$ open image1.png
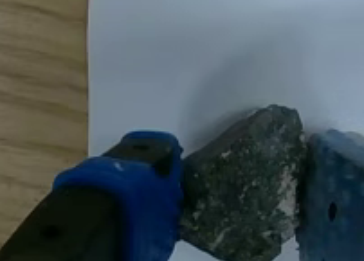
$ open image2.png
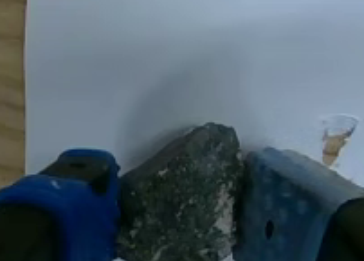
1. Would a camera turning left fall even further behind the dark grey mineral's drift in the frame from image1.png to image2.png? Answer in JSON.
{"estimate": "no"}
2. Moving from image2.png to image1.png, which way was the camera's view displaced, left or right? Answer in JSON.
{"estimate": "left"}
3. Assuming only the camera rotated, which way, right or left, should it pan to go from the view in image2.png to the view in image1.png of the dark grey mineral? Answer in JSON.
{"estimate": "left"}
